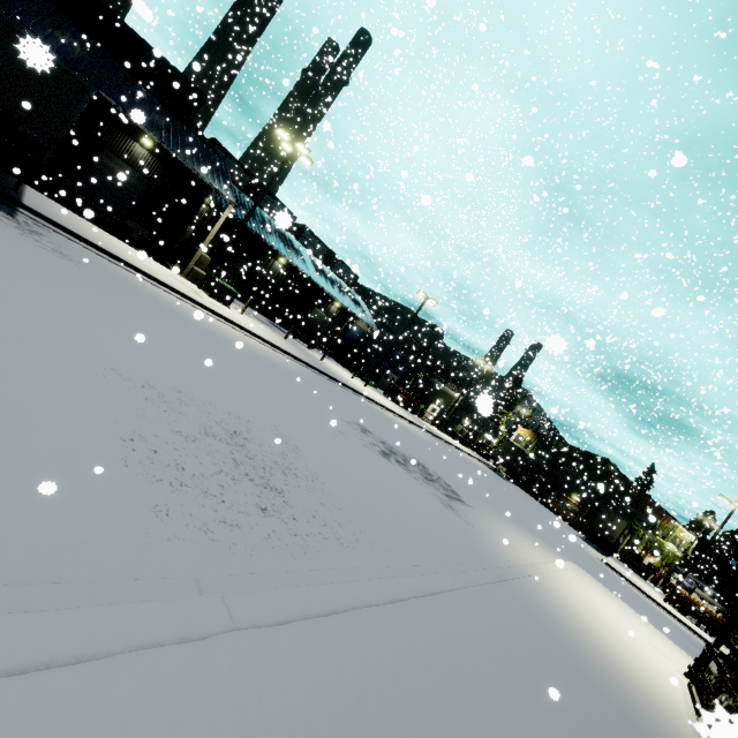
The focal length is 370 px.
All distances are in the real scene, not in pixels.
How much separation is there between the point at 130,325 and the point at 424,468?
504 inches

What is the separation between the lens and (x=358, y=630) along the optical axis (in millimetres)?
3906

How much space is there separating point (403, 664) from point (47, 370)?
229 inches

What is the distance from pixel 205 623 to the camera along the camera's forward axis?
2.84 meters

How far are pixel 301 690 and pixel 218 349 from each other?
10.9 m

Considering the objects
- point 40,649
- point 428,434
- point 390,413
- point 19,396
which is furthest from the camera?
point 428,434

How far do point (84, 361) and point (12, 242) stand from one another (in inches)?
226

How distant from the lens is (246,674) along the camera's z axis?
2.71 meters

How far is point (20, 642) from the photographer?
2.03 metres

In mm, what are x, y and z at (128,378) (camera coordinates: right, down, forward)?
(-4146, 169, 6363)

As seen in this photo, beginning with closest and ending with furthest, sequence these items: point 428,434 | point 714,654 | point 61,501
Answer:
point 61,501
point 714,654
point 428,434

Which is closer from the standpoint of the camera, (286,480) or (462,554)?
(286,480)

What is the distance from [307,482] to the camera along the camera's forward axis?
23.6 feet

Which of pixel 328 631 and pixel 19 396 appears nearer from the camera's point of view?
pixel 328 631

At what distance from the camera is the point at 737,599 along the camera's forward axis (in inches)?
1879

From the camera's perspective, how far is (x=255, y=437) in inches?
298

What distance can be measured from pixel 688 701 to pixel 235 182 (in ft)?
143

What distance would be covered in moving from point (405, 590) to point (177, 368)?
654 cm

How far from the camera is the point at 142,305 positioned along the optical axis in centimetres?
1130

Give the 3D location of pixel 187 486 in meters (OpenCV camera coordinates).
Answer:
(-2.32, 1.49, 4.71)

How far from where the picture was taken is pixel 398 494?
10.5m

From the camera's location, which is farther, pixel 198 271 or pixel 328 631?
pixel 198 271

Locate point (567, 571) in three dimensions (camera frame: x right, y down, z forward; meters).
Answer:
(8.04, 8.18, 14.91)
